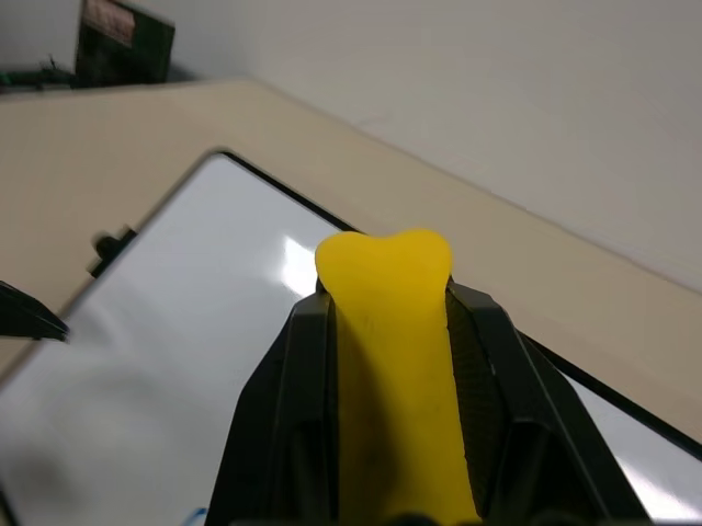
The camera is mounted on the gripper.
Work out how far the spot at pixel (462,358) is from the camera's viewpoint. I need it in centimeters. It's 8.2 cm away.
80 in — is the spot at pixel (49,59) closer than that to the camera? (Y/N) Y
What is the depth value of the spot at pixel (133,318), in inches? 9.0 in from the camera.
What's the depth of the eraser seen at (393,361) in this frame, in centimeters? Approximately 8.9 cm.
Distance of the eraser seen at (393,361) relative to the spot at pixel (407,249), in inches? roughly 1.1 in
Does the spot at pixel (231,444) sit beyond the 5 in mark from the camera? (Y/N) N
